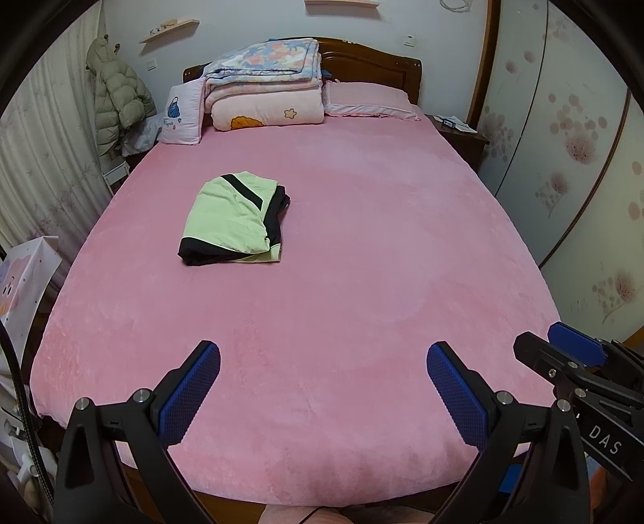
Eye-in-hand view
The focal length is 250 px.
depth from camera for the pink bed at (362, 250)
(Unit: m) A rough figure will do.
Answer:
0.68 meters
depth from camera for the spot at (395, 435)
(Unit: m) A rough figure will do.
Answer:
0.40 meters
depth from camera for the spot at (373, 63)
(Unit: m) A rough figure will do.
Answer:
1.30 meters
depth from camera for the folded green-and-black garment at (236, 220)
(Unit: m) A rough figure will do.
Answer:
0.68 meters
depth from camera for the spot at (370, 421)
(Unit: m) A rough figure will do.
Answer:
0.42 meters
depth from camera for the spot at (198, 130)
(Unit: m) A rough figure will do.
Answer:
1.10 meters
